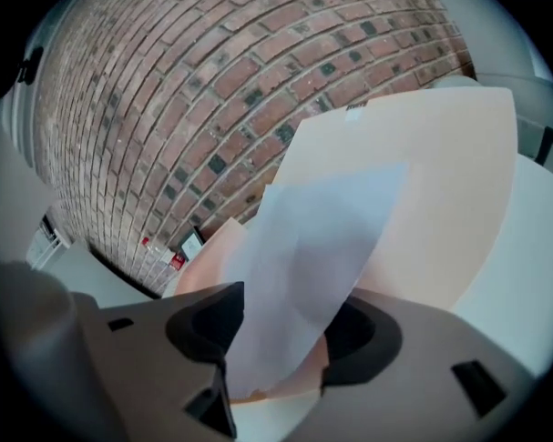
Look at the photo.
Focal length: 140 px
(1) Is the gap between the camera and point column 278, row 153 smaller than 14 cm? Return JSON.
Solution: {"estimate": false}
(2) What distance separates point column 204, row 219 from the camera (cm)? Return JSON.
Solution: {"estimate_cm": 42}
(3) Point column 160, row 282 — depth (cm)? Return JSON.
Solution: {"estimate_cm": 70}
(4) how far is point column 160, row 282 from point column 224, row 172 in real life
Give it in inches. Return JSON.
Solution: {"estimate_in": 35}
